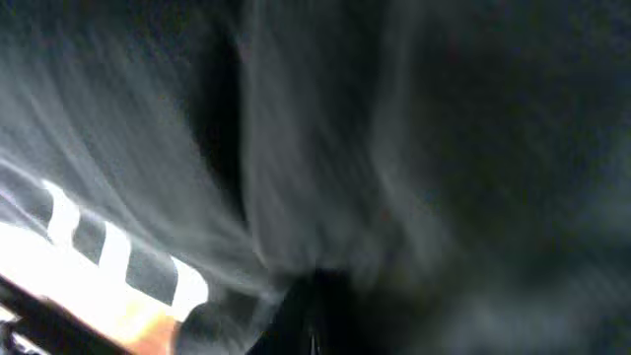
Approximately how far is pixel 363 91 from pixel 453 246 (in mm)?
41

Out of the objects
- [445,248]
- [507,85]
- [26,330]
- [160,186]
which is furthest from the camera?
[26,330]

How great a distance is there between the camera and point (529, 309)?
0.073 metres

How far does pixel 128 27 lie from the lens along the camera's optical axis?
0.080 metres

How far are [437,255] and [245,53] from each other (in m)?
0.065

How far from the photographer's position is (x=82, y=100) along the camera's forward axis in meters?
0.101

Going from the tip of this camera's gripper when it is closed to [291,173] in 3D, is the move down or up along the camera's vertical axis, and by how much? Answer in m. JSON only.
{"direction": "up", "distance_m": 0.036}

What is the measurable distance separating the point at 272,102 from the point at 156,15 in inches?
1.35

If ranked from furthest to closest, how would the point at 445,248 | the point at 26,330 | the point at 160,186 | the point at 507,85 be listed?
1. the point at 26,330
2. the point at 160,186
3. the point at 445,248
4. the point at 507,85

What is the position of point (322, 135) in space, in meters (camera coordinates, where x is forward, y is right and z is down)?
(0.075, 0.002, -0.010)

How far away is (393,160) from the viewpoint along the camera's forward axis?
0.070m

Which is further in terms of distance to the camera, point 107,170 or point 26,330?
point 26,330

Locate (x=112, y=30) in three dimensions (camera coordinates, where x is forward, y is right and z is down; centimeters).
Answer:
(8.3, -5.2, -3.8)

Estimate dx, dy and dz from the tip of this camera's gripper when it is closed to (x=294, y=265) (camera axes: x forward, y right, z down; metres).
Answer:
(0.005, -0.006, -0.007)

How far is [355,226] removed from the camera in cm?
8.4

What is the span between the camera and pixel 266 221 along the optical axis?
0.096m

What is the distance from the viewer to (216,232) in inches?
4.14

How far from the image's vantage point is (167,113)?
0.089m

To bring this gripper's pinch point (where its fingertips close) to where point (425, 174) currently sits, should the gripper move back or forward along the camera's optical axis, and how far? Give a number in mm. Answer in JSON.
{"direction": "back", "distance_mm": 26}

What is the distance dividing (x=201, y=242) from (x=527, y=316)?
9.7cm

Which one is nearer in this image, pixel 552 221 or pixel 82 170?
pixel 552 221

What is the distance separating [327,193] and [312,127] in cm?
1.8

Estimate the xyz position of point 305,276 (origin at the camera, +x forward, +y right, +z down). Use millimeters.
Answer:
(100, -2, 31)

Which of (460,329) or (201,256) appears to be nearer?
(460,329)

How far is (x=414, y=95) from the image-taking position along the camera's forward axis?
62mm

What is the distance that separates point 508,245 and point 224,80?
75mm

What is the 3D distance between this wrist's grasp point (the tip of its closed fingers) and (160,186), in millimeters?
60
